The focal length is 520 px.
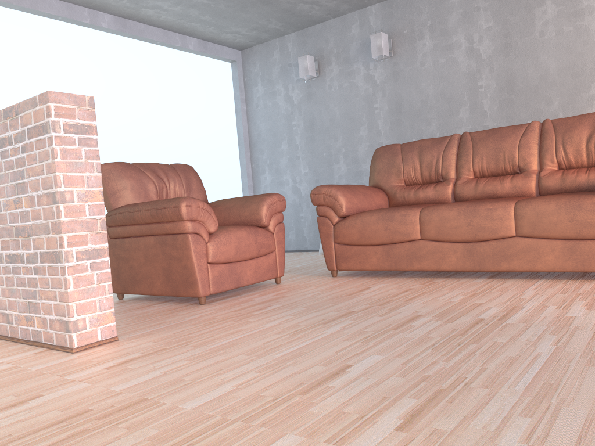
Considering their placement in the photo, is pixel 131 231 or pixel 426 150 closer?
pixel 131 231

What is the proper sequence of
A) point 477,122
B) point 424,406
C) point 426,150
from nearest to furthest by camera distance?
1. point 424,406
2. point 426,150
3. point 477,122

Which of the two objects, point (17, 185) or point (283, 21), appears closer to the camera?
point (17, 185)

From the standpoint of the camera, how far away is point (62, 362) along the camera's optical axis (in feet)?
6.38

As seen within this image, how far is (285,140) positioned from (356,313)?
152 inches

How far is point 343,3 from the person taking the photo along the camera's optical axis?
506 centimetres

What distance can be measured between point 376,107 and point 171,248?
303cm

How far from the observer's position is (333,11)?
207 inches

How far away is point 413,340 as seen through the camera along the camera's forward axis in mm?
1845

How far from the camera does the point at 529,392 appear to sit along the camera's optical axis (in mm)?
1278

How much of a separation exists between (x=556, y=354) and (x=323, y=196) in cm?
220

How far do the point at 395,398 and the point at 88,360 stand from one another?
1213mm

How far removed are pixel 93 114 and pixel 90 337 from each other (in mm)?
944

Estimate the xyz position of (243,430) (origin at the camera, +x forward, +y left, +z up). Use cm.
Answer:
(120, 13, -48)

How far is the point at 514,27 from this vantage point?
4.39 metres

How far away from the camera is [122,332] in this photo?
2.39 m

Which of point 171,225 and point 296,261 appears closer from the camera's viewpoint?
point 171,225

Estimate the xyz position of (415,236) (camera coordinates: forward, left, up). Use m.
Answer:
(3.20, -0.73, -0.08)

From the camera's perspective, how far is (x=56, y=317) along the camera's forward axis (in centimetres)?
214

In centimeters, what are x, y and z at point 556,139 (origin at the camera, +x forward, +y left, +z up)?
(335, -168, 55)

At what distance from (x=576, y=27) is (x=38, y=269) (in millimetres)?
4230

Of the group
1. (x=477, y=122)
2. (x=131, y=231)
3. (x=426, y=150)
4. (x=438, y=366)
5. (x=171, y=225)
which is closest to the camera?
(x=438, y=366)

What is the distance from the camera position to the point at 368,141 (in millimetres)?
5311
